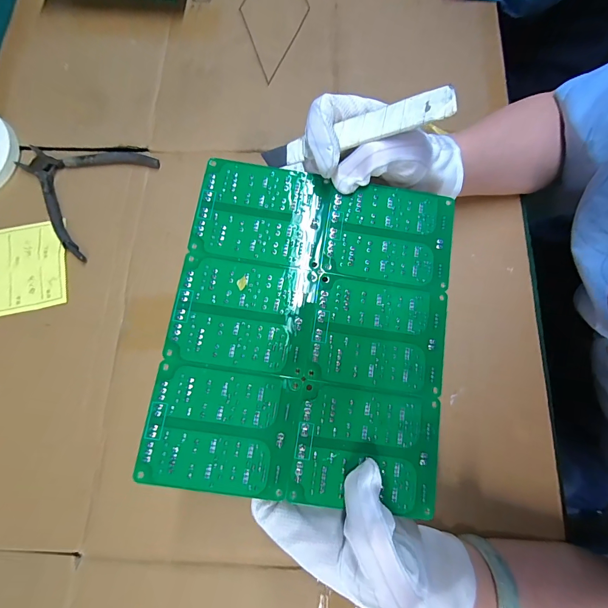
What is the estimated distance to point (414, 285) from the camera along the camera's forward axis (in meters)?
0.224

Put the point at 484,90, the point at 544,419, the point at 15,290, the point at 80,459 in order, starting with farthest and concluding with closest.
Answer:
the point at 484,90, the point at 15,290, the point at 80,459, the point at 544,419

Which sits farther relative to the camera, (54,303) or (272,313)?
(54,303)

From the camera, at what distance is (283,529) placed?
201 mm

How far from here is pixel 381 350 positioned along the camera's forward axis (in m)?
0.217

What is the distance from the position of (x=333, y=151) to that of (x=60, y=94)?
0.395m

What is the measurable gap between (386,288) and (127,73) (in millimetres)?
422

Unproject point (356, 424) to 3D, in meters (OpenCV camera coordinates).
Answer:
(0.033, 0.075, 0.209)

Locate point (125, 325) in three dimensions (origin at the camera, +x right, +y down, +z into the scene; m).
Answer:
(-0.175, 0.022, 0.347)

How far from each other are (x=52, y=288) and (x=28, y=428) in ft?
0.441

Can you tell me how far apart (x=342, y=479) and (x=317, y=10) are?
1.715 ft

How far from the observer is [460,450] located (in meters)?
0.294

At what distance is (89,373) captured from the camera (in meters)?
0.342

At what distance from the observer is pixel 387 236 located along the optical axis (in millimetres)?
230

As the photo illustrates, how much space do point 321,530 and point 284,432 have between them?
0.060 meters

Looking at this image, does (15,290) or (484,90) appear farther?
(484,90)

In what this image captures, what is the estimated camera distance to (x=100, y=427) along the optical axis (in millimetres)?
332

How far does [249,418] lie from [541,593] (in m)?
0.227

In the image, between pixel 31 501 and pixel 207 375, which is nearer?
pixel 207 375

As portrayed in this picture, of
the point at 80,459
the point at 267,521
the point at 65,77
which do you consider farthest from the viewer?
the point at 65,77

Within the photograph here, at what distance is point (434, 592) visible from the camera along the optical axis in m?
0.192

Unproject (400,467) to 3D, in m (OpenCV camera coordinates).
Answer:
(0.059, 0.099, 0.204)

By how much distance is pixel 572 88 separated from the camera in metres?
0.292
